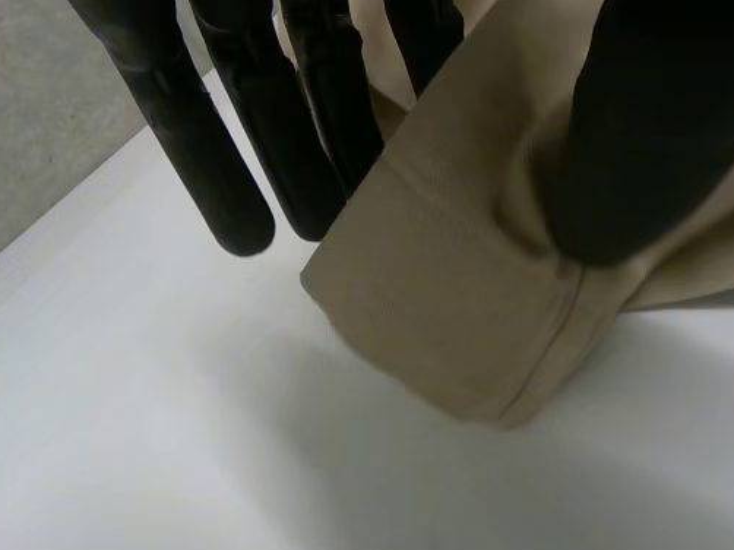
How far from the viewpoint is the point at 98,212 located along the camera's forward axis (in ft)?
1.65

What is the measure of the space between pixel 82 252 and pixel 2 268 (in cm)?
11.3

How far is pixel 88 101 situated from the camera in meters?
0.58

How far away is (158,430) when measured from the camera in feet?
0.95

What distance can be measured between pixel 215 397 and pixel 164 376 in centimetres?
4.3

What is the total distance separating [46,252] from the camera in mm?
502

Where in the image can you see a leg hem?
(448, 300)

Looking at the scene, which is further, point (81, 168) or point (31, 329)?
point (81, 168)

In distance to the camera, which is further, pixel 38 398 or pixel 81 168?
pixel 81 168

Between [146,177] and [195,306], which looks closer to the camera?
[195,306]

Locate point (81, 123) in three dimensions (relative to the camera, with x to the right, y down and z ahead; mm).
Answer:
(-280, -149, 577)

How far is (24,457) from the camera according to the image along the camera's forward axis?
322mm

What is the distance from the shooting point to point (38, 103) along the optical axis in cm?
55.3

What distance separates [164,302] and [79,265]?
0.13 m

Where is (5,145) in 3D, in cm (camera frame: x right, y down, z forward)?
(-33.3, -12.0, 54.6)

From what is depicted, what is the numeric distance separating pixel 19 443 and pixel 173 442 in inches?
4.46

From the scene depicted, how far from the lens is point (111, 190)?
52.4 cm

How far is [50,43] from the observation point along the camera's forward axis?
54.8 centimetres
